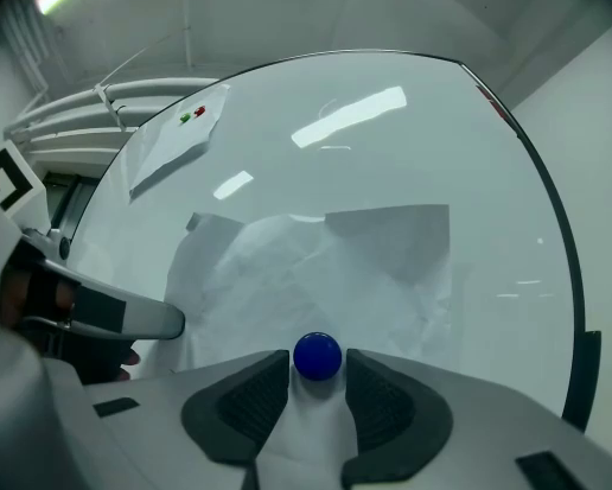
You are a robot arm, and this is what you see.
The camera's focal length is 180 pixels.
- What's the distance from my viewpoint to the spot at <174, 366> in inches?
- 4.5 in
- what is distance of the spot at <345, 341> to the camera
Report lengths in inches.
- 3.8 in
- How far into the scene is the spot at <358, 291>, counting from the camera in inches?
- 4.2 in
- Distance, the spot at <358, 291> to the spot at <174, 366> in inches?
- 6.4 in
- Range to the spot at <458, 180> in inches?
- 4.8 in
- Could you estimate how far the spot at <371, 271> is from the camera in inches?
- 4.3 in
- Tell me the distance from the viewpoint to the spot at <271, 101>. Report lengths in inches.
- 9.8 in
